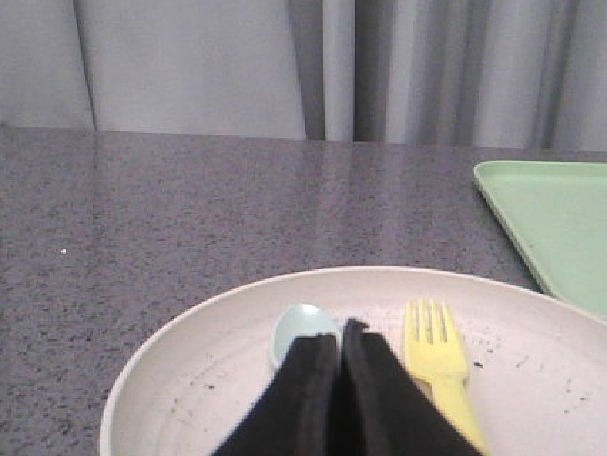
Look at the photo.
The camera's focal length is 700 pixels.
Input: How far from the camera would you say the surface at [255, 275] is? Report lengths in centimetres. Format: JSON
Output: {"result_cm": 38.1}
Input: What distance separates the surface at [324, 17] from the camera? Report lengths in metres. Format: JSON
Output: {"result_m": 0.618}
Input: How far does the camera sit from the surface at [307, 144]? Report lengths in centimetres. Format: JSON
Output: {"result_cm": 63.8}
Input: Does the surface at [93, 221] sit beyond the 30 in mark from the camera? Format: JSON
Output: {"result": false}
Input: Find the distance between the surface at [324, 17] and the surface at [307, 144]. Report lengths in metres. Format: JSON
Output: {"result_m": 0.113}
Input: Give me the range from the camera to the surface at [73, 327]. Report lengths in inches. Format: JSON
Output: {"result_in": 12.8}
